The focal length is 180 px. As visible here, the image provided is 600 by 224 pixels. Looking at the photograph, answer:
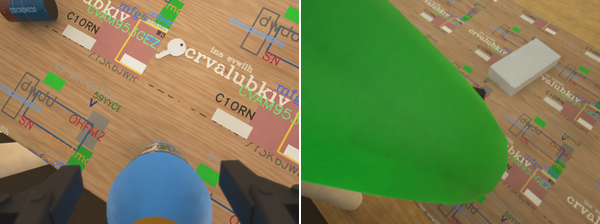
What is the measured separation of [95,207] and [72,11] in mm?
733

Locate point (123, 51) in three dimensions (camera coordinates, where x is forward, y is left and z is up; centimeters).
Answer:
(24.0, 3.5, 8.2)

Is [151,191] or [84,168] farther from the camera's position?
[84,168]

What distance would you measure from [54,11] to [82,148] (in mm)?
192

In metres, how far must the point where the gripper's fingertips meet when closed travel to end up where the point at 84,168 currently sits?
0.176

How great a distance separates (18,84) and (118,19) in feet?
0.541

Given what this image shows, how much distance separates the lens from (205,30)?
23.6 cm

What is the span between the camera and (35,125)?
23.7 cm

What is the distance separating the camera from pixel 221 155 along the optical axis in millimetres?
217

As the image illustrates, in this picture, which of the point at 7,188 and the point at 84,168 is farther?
the point at 7,188

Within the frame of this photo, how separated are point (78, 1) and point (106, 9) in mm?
44

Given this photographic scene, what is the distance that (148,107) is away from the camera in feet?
0.754

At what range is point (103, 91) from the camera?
236 millimetres

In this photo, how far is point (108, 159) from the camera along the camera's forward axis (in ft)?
0.742

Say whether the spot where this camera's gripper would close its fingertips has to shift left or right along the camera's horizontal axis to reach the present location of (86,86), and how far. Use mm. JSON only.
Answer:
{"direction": "left", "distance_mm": 85}

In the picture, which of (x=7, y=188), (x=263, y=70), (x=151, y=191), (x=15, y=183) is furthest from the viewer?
(x=15, y=183)

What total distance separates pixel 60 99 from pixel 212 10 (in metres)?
0.237

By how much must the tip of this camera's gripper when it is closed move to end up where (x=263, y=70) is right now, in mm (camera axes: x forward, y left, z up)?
(146, -144, 81)

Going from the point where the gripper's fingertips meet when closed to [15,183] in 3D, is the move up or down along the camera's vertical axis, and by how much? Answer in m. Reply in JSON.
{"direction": "down", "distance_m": 0.219}

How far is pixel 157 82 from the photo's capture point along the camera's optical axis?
232 mm

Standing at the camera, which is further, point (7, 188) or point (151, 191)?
point (7, 188)

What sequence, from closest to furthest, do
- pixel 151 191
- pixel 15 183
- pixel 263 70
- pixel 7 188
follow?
pixel 151 191
pixel 263 70
pixel 7 188
pixel 15 183

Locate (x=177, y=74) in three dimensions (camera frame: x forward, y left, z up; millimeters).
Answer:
(232, -37, 49)

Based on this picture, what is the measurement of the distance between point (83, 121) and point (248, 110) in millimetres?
210

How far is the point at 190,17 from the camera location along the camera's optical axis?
239mm

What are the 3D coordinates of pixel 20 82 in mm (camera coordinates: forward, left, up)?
(245, 178, 40)

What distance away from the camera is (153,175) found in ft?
0.279
